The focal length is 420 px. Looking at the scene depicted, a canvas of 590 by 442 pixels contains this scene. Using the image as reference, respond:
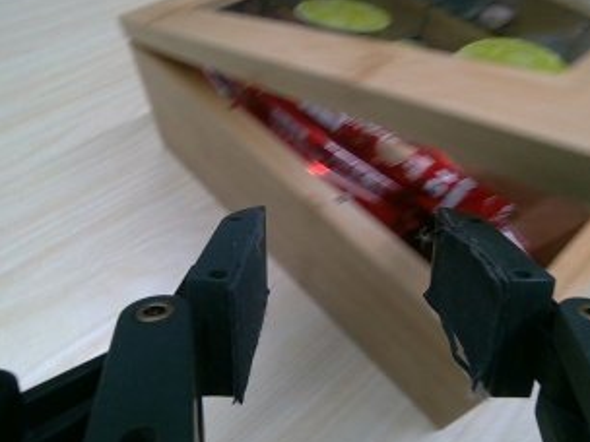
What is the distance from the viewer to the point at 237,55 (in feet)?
0.528

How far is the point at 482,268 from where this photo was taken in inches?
2.94

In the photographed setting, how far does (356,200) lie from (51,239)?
6.83 inches

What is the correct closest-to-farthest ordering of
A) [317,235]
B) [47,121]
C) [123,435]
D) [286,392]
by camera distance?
[123,435] → [317,235] → [286,392] → [47,121]

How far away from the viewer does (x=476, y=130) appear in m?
0.102

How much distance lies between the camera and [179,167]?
269mm

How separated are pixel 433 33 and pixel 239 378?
23.6cm

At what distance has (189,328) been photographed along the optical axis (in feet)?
0.221

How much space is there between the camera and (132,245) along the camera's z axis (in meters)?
0.235

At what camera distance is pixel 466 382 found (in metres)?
0.131

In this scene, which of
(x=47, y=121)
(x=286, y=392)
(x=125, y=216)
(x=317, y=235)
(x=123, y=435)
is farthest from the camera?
(x=47, y=121)

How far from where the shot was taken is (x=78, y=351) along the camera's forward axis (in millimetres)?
200

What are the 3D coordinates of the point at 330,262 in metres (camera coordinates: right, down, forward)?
(0.015, 0.017, 0.171)

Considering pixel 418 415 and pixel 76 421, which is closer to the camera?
pixel 76 421

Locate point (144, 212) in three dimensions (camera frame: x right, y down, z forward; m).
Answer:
(-0.087, -0.005, 0.249)

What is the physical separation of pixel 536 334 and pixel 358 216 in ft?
0.280

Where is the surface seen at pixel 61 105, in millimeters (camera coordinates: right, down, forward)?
(-166, -82, 307)

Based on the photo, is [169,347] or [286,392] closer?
[169,347]

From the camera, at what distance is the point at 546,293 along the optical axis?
2.71 inches

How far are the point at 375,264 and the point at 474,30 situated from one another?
0.166 meters

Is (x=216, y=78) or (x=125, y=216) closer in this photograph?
(x=216, y=78)

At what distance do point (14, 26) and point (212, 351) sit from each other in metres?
0.414
